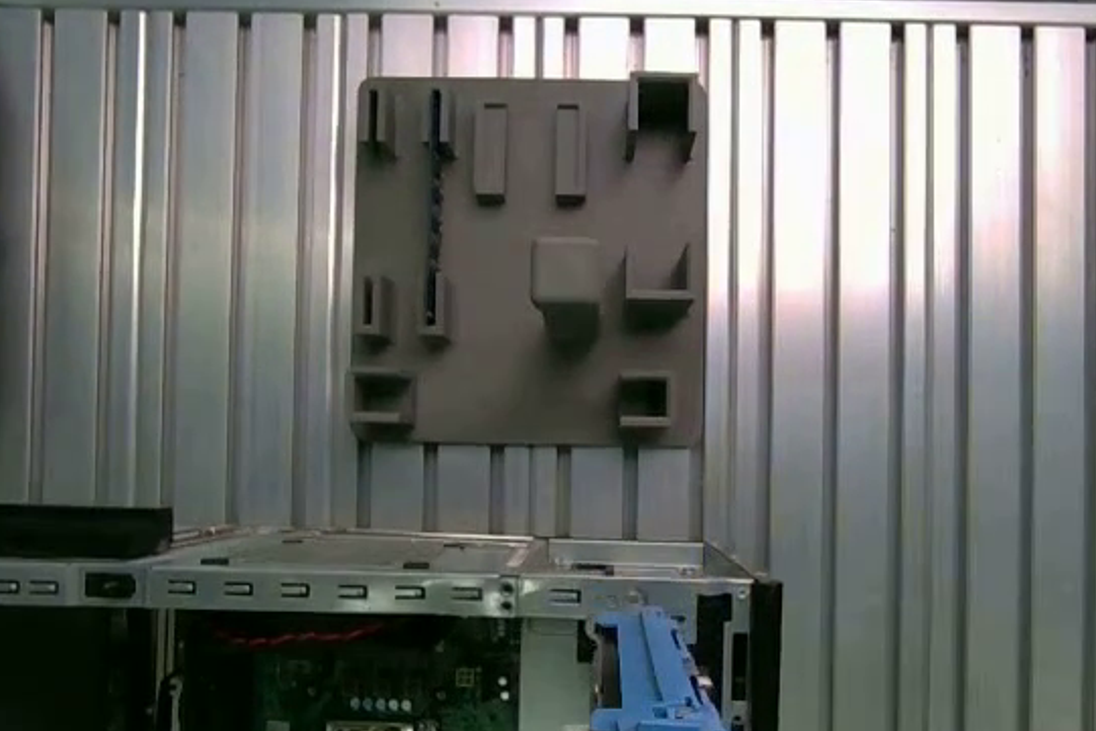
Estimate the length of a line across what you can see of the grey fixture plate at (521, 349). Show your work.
Actual size ≈ 21.3 cm
Edge pixels: (526, 82), (526, 444)
Size in the image = 444 − 82 = 362 px
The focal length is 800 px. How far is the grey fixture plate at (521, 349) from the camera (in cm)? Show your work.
Distance from the camera = focal length × actual size ÷ size in the image = 800 × 21.3 ÷ 362 = 47.1 cm
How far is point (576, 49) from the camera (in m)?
0.482
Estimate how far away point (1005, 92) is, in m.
0.483
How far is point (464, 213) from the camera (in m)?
0.471
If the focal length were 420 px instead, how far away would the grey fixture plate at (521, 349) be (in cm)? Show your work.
Distance from the camera = focal length × actual size ÷ size in the image = 420 × 21.3 ÷ 362 = 24.7 cm
